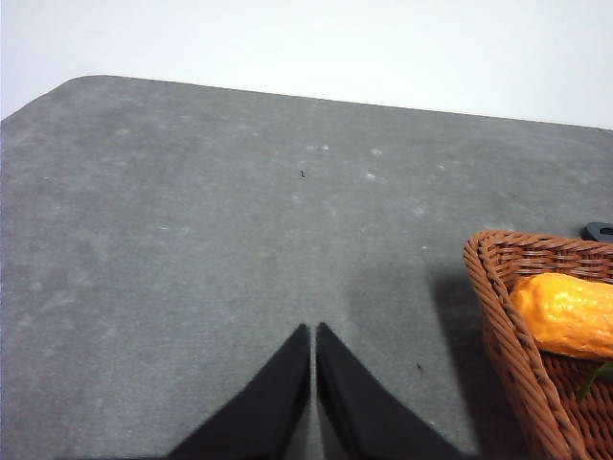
Q: What's the range from the camera to the spot at (335, 242)?
A: Approx. 380 millimetres.
Q: Estimate the distance that separates the spot at (362, 277) and the spot at (321, 406).
A: Approx. 244 millimetres.
Q: Which is the more distant of the spot at (362, 277) and the spot at (371, 392)?
A: The spot at (362, 277).
Q: From this vantage point, how far off is the spot at (156, 176)?
A: Approx. 438 millimetres.
